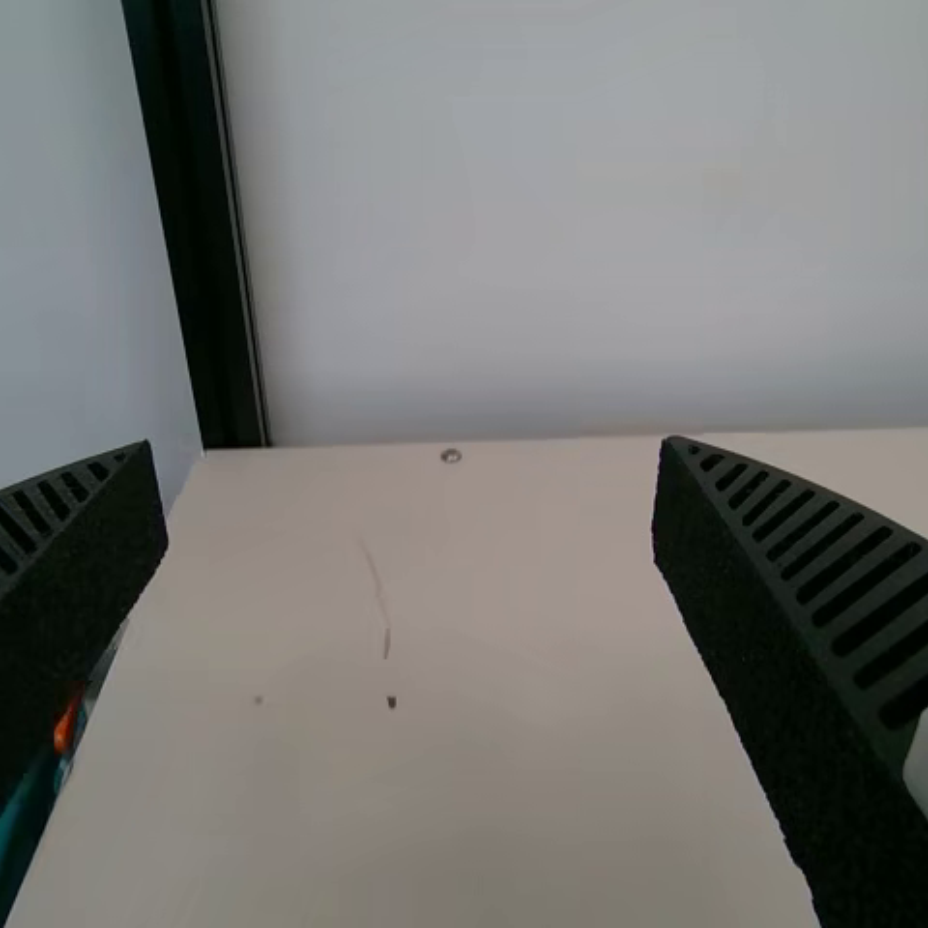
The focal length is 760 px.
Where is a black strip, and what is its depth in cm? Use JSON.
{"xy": [174, 33], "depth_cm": 39.2}
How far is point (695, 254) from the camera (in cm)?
52.2
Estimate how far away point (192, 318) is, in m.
0.467
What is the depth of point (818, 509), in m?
0.099
